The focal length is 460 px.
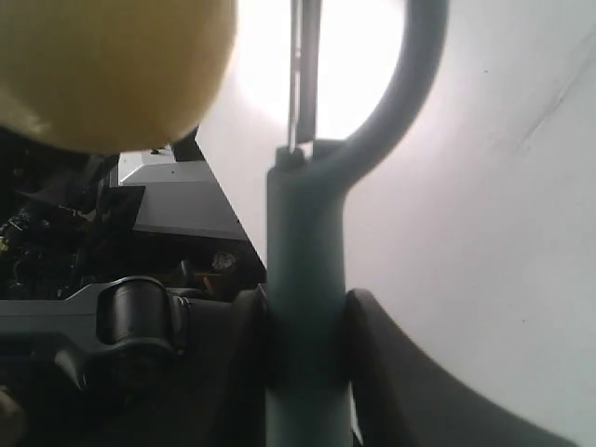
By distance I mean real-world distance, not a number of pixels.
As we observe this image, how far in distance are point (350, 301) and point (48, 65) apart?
0.252 feet

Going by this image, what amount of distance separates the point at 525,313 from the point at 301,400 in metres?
0.193

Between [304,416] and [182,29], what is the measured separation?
3.26 inches

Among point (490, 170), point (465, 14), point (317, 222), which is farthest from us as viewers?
point (465, 14)

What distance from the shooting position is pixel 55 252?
1.499m

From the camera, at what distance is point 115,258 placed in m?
1.624

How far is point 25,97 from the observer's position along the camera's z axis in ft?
0.254

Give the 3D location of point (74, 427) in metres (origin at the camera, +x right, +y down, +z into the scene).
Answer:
(-0.203, 0.204, 0.422)

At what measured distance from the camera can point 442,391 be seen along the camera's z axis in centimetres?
7.1

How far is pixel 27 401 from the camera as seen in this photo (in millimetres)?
402

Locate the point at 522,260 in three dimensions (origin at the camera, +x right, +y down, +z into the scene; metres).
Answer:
(0.126, 0.031, 0.259)

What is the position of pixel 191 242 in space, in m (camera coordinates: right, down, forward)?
(-0.406, 0.148, 1.763)

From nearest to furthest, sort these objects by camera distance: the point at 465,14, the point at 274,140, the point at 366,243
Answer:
the point at 465,14 → the point at 366,243 → the point at 274,140

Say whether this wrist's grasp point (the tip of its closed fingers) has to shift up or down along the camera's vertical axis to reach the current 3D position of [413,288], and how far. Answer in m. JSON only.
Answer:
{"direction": "down", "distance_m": 0.026}

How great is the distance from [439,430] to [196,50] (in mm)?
72

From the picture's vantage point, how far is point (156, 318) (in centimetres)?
42.0

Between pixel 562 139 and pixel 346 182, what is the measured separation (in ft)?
0.666

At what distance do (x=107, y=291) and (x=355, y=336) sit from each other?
398mm

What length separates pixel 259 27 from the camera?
0.779m

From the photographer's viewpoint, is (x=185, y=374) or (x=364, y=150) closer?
(x=185, y=374)

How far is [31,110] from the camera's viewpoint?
80 mm

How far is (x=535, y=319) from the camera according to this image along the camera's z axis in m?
0.245

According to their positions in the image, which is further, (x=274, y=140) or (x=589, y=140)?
(x=274, y=140)

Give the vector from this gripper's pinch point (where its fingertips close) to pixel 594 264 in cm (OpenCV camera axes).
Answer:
(14.3, -0.5, 10.5)

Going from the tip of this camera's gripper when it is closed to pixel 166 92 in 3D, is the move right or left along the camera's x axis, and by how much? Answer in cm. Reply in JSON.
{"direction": "left", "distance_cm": 2.5}

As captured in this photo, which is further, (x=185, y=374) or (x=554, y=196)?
(x=554, y=196)

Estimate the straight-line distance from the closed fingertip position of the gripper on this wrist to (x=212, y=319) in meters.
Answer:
0.345
